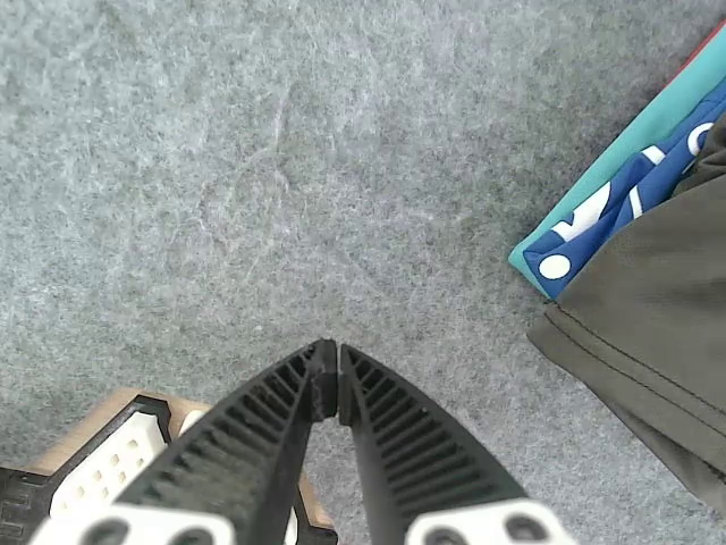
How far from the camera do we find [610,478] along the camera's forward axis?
0.271 meters

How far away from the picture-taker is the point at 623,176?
20.6 cm

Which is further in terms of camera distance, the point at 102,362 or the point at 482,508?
the point at 102,362

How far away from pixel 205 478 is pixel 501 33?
0.660 ft

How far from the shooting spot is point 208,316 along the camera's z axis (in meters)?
0.228

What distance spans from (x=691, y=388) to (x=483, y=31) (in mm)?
159

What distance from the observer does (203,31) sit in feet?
0.660

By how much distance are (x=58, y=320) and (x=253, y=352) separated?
0.275 ft

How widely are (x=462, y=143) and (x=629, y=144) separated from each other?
0.067 m

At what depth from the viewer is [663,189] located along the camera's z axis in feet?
0.645

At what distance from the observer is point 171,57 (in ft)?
0.663

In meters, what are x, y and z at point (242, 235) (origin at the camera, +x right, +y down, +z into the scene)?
(-0.050, -0.014, 0.221)

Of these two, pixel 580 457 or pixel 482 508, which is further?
pixel 580 457

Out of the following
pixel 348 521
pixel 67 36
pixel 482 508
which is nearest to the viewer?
pixel 482 508

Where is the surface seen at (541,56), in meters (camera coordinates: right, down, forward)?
(0.076, -0.088, 0.216)

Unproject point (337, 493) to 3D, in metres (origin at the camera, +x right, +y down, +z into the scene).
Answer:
(-0.010, 0.111, 0.255)

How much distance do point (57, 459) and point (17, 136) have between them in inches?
5.71

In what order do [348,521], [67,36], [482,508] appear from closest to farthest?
[482,508] < [67,36] < [348,521]

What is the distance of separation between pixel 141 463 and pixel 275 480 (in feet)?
0.545

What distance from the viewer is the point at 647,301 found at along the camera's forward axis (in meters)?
0.187

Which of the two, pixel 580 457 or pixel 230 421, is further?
pixel 580 457

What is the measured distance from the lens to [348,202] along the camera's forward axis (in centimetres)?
22.2

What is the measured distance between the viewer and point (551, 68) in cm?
21.7
